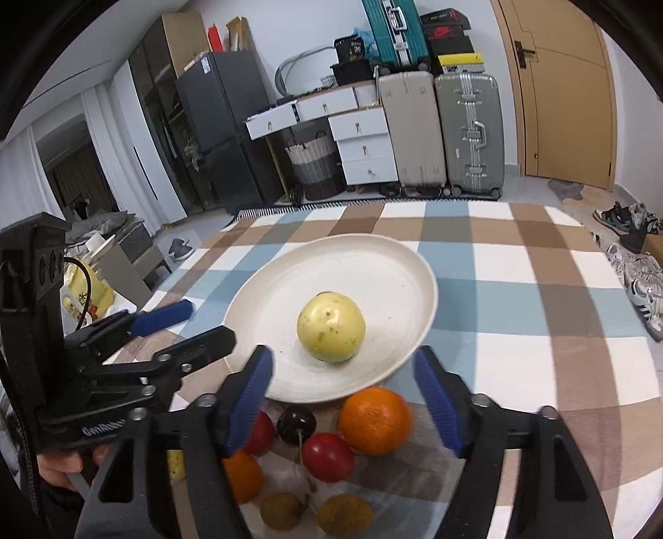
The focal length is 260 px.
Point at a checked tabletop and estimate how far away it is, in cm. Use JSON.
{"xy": [518, 289], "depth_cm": 21.2}
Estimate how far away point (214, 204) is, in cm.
244.6
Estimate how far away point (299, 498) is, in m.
0.127
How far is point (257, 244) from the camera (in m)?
0.429
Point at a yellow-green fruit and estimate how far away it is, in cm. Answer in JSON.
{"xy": [330, 326], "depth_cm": 18.3}
